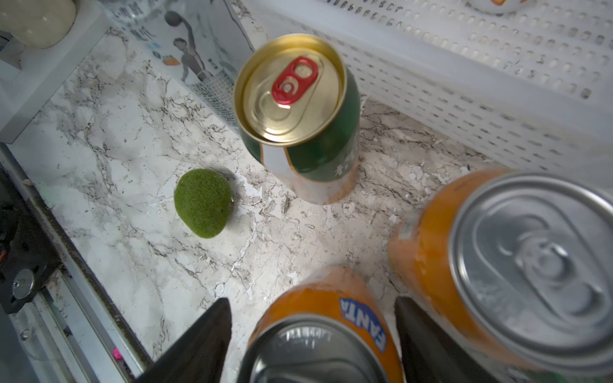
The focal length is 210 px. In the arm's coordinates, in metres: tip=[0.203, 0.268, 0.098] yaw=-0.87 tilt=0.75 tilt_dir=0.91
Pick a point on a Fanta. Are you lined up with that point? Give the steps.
Fanta: at (331, 318)
Going straight down, the gripper lands at: (309, 312)
Error right in the picture ≈ 0.012 m
Error up in the picture ≈ 0.004 m
Picture right, in the arm's axes = (cos(yaw), sin(yaw)) = (cos(-0.87), sin(-0.87)) = (0.645, -0.764)
Picture up, in the arm's axes = (-sin(yaw), cos(yaw)) = (0.764, 0.645)
Move = error right × picture right + error up × picture up = 0.012 × (0.645, -0.764) + 0.004 × (0.764, 0.645) = (0.011, -0.007) m
Goal = tip + move = (0.203, 0.268) + (0.011, -0.007) = (0.214, 0.261) m
Distance to move = √(0.011² + (-0.007)²) = 0.013 m
Lined up (within 0.02 m)? 0.013 < 0.02, so yes
